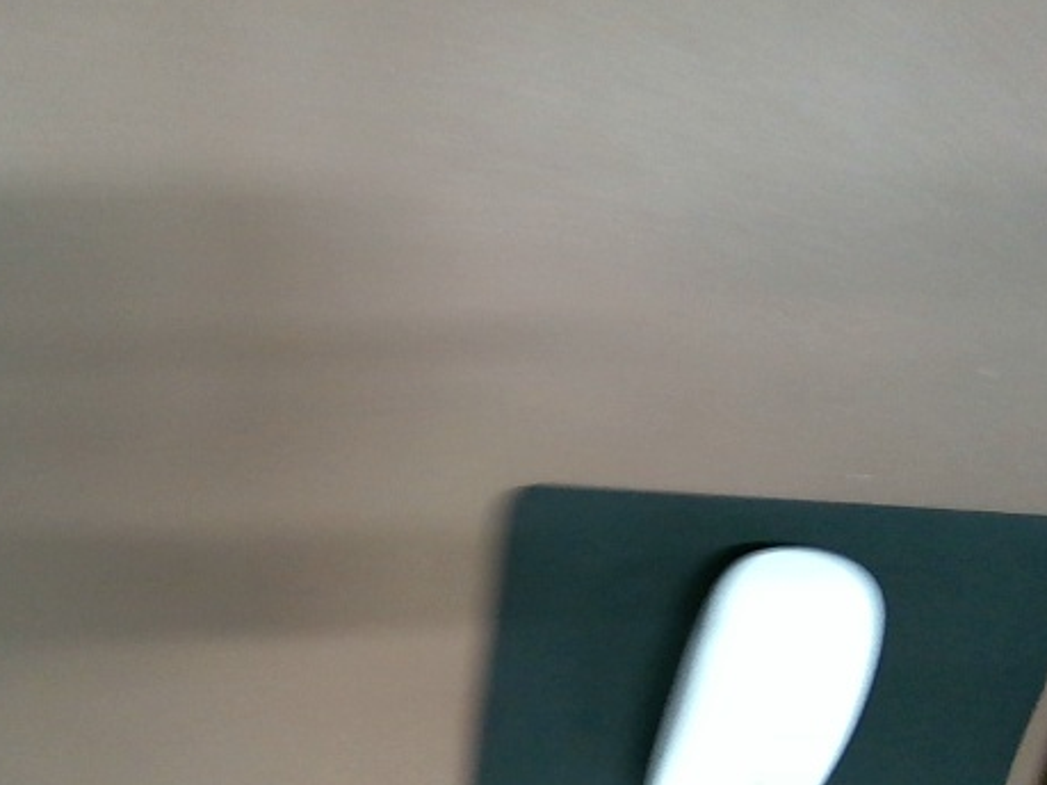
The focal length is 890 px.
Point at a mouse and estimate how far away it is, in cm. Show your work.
Position in the image: (781, 653)
Endpoints: (677, 669), (855, 729)
Size in pixels = √((855 − 677)² + (729 − 669)²) = 188 px
Physical size ≈ 6.3 cm
Depth = focal length × physical size ÷ size in pixels = 890 × 6.3 ÷ 188 = 29.8 cm
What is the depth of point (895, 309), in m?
0.26
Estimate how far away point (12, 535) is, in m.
0.26
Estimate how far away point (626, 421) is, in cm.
26.8
